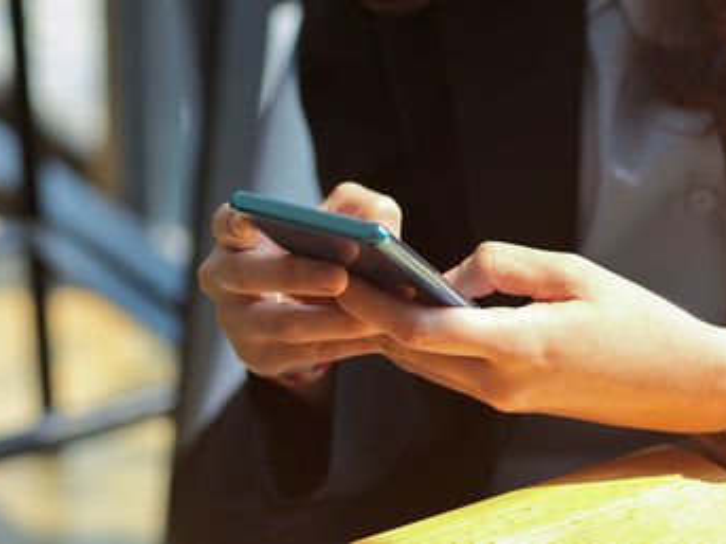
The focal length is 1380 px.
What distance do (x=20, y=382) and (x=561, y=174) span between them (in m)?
1.75

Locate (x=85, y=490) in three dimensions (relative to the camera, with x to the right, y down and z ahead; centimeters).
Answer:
(-49, 39, 247)

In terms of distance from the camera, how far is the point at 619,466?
2.84 ft

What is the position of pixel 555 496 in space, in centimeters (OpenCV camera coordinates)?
(12, 13, 83)

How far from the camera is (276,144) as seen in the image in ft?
4.41

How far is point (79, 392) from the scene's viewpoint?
8.81 ft

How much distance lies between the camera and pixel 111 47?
3045mm

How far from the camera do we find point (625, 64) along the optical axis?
48.9 inches

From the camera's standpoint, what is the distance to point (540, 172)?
1253 millimetres

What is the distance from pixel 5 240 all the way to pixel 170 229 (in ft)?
2.07

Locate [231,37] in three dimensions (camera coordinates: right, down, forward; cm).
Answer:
(-14, -25, 147)

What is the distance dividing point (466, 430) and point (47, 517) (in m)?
1.29

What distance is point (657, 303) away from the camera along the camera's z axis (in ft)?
2.94

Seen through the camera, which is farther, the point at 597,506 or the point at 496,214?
the point at 496,214

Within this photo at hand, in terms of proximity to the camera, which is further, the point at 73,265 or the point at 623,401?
the point at 73,265

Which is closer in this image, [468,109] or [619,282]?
[619,282]

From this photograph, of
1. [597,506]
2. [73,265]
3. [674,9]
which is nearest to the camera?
[597,506]

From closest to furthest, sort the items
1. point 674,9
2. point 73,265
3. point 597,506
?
point 597,506 < point 674,9 < point 73,265

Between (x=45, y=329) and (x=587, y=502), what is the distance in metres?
1.69

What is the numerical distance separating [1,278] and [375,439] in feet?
6.99

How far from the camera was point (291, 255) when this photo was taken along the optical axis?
0.87 metres

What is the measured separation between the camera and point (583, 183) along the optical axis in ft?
4.15

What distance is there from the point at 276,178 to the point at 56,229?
6.36ft
